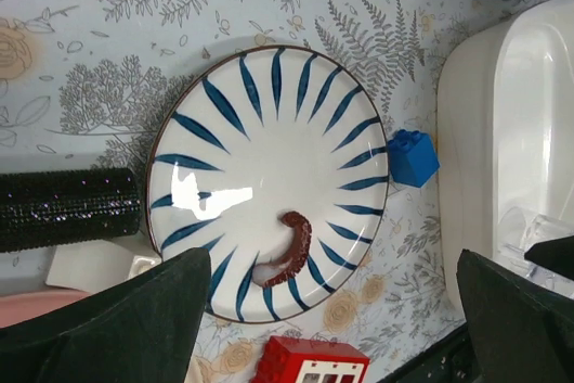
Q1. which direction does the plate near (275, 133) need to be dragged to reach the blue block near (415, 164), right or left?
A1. right

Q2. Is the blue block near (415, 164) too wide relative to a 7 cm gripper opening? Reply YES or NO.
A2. NO.

